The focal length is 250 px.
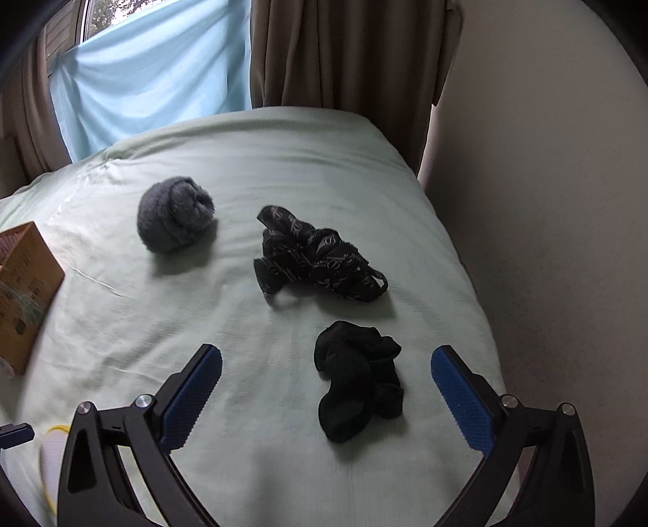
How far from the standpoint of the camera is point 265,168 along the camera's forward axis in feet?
1.174

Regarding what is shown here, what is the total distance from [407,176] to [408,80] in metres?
0.433

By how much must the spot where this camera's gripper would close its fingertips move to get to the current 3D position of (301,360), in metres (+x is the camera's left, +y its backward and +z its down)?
(0.016, -0.034, 0.020)

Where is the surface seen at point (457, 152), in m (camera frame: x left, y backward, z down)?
(-0.314, -0.472, -0.295)

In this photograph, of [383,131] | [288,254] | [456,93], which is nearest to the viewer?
[288,254]

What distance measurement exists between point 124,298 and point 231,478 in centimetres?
19.4

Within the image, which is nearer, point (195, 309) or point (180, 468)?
point (180, 468)

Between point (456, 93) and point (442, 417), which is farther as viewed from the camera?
point (456, 93)

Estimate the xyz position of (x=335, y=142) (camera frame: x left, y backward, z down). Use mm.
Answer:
(-22, -430, -258)

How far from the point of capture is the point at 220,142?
442mm

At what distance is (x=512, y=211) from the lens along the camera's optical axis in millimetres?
321

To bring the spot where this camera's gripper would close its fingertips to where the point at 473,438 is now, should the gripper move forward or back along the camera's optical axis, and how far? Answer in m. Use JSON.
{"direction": "back", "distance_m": 0.068}

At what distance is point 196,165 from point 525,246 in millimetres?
577

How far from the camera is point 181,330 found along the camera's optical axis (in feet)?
0.569

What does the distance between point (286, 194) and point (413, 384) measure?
0.852 ft

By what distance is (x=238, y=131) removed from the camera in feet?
1.531

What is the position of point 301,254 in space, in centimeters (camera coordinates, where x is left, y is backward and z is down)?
(1.7, -18.7, -1.7)

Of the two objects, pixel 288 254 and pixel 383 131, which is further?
pixel 383 131

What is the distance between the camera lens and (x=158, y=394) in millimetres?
66

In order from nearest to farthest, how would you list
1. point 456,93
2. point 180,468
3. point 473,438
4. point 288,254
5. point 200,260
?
1. point 473,438
2. point 180,468
3. point 288,254
4. point 200,260
5. point 456,93

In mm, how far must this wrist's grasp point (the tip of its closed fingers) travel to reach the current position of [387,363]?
40

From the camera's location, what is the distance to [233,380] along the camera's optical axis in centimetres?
15.1

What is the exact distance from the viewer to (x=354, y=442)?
126 millimetres

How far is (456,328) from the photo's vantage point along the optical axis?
7.03 inches

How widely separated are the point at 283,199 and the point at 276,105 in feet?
1.544

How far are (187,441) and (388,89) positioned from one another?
827mm

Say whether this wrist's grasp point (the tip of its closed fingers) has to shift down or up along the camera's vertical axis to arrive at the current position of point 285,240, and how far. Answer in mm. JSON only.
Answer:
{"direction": "up", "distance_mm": 66}
